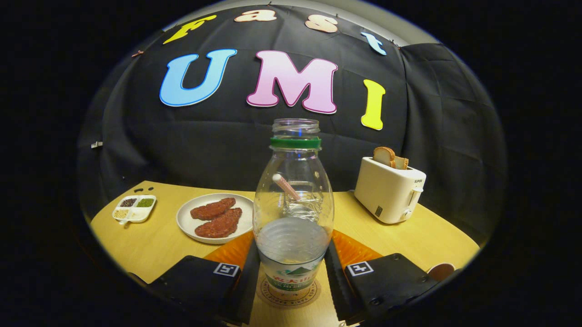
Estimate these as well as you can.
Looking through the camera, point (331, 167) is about 0.625 m away.
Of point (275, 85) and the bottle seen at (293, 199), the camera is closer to the bottle seen at (293, 199).
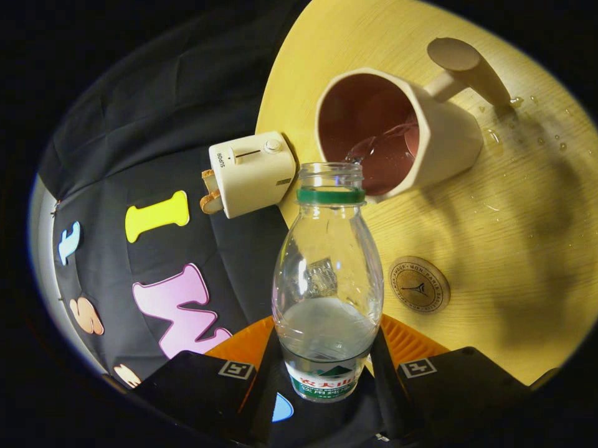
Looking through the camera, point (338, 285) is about 0.087 m away.
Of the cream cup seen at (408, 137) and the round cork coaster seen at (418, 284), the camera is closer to the cream cup.
